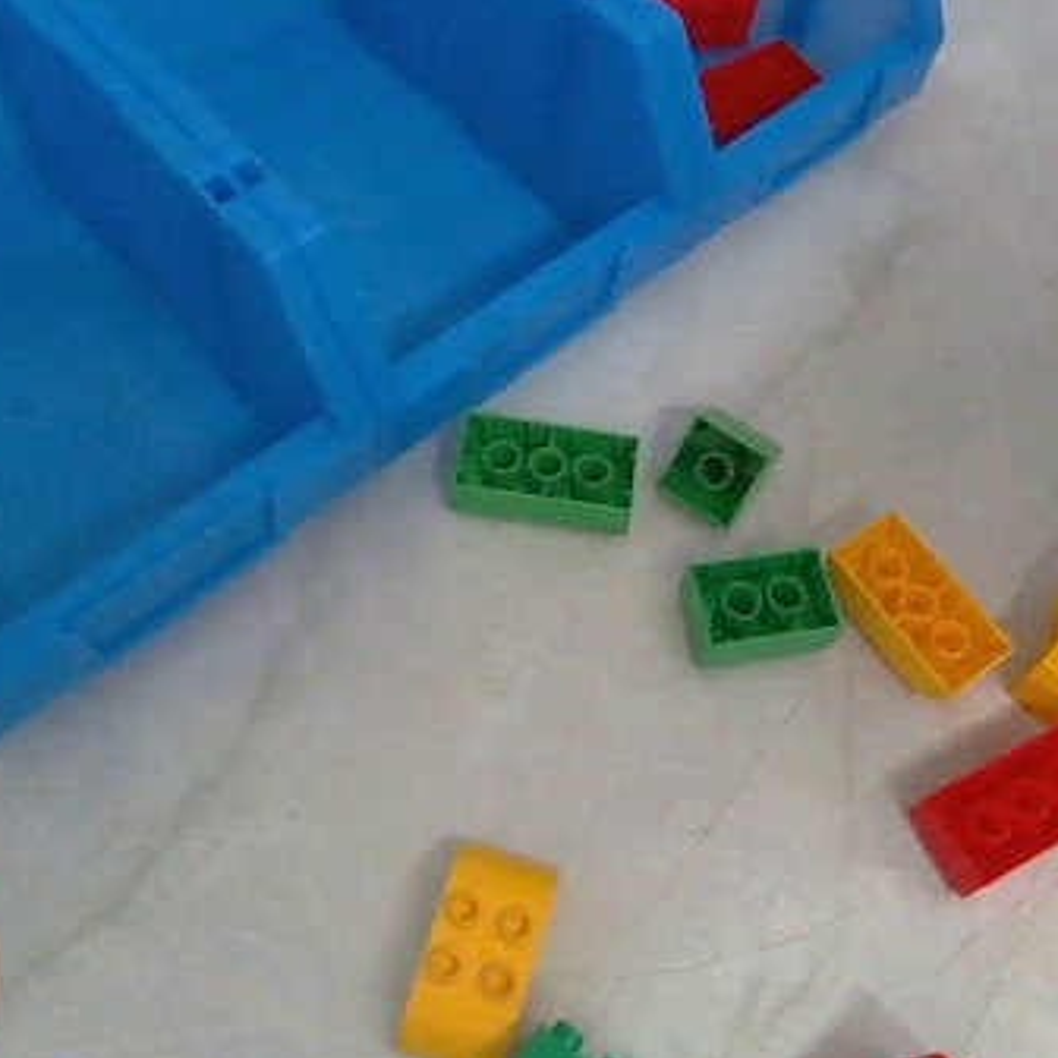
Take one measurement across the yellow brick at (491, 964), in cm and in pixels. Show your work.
Real size ≈ 3.1 cm
Opposite edges: (429, 944), (531, 978)
Apparent size = sqrt((531 - 429)^2 + (978 - 944)^2) = 108 px
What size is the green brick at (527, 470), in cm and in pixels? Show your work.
Real size ≈ 6.3 cm
Opposite edges: (460, 460), (634, 487)
Apparent size = sqrt((634 - 460)^2 + (487 - 460)^2) = 176 px
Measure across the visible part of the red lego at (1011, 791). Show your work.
Real size ≈ 3.0 cm
Opposite edges: (994, 760), (1044, 848)
Apparent size = sqrt((1044 - 994)^2 + (848 - 760)^2) = 101 px
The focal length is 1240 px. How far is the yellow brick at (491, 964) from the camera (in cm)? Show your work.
Distance from the camera = focal length * real size / apparent size = 1240 * 3.1 / 108 = 35.6 cm
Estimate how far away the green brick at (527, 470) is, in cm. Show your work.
Distance from the camera = focal length * real size / apparent size = 1240 * 6.3 / 176 = 44.4 cm
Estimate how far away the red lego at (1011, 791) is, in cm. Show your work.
Distance from the camera = focal length * real size / apparent size = 1240 * 3.0 / 101 = 36.8 cm
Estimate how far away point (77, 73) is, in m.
0.397
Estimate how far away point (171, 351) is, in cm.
46.7
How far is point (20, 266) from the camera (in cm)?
48.0
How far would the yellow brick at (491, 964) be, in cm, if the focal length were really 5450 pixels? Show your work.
Distance from the camera = focal length * real size / apparent size = 5450 * 3.1 / 108 = 156.4 cm
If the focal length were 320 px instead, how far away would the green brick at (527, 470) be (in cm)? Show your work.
Distance from the camera = focal length * real size / apparent size = 320 * 6.3 / 176 = 11.5 cm
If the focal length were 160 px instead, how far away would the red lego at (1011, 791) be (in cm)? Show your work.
Distance from the camera = focal length * real size / apparent size = 160 * 3.0 / 101 = 4.8 cm
